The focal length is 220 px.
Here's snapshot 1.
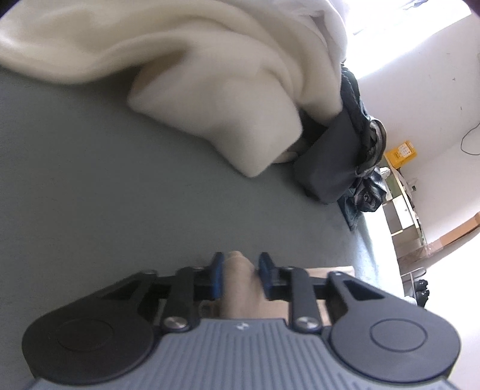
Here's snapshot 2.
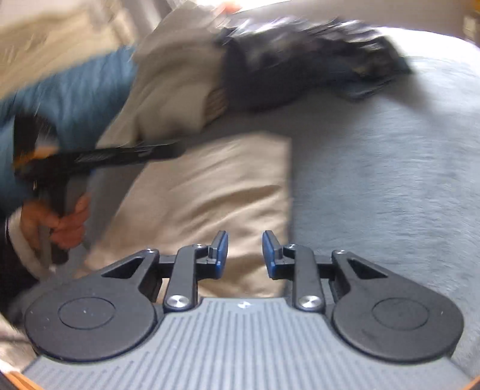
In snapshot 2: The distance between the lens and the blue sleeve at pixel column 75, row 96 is 52.4 cm.
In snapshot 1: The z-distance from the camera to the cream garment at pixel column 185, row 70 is 14.0 cm.
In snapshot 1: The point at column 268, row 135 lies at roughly 21.3 cm from the camera.
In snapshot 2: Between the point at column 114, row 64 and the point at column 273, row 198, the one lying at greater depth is the point at column 114, row 64.
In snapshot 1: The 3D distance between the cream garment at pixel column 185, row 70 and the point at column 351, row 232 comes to 41.2 cm.
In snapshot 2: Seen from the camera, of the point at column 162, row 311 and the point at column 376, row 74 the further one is the point at column 376, row 74.
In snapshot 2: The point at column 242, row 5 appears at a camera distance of 133.4 cm.
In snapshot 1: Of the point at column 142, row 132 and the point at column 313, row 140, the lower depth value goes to the point at column 142, row 132.
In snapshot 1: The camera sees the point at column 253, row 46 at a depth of 16.6 cm.
